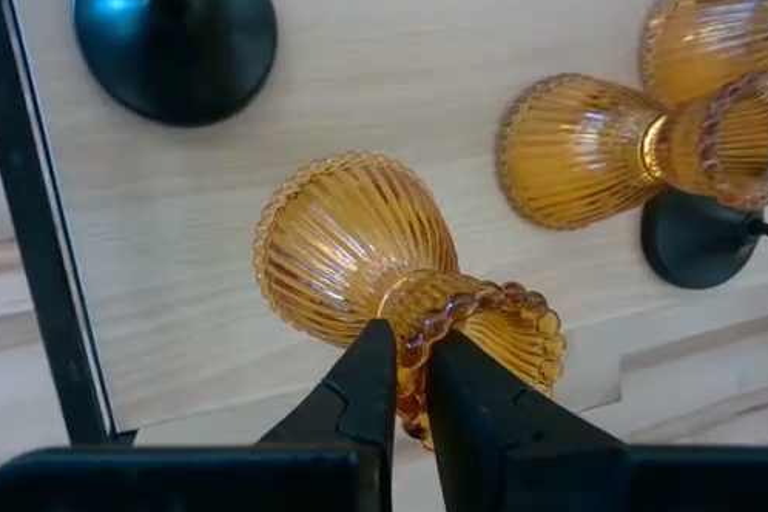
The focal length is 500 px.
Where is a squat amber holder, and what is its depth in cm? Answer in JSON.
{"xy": [737, 25], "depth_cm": 20.1}
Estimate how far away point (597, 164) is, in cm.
18.8
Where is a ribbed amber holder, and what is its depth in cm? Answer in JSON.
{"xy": [594, 144], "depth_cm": 18.7}
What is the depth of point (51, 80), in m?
0.171
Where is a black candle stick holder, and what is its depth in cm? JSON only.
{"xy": [176, 30], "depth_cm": 16.9}
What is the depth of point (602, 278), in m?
0.233
